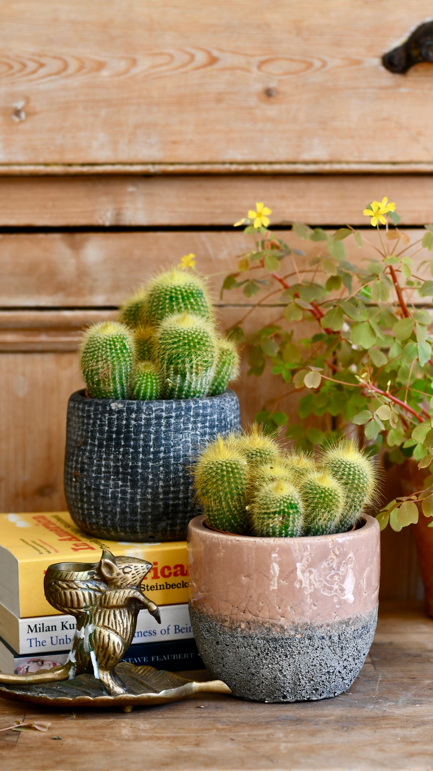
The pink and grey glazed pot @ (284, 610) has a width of eleven centimetres.
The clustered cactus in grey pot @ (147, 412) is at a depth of sixty-eight centimetres.
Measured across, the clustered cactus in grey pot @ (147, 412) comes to eleven centimetres.
